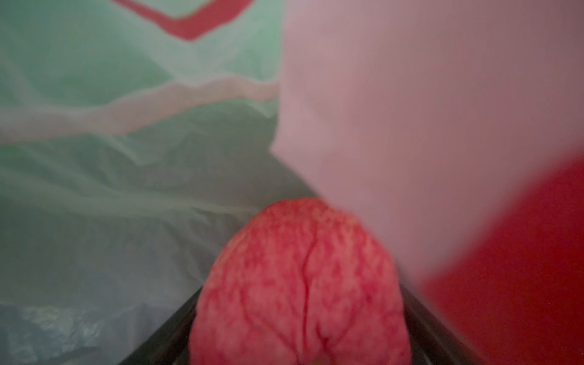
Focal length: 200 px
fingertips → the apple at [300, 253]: 3.8 centimetres.
